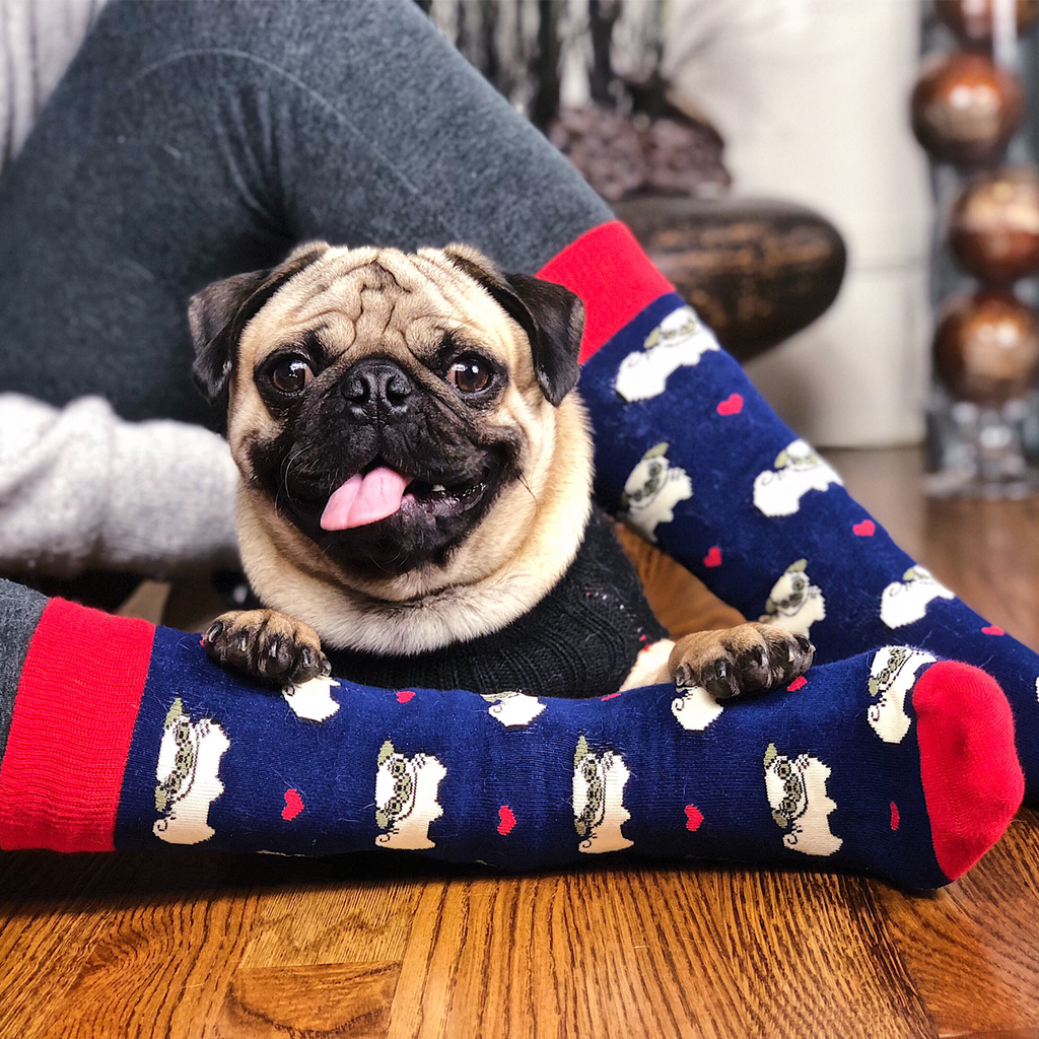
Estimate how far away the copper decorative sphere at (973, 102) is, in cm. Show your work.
Edge pixels: (967, 52), (967, 169)
Physical span ≈ 23.3 cm
Span in the image = 169 − 52 = 117 px
Focal length ≈ 1150 px
Depth = focal length × physical span / span in the image = 1150 × 23.3 / 117 = 229.0 cm
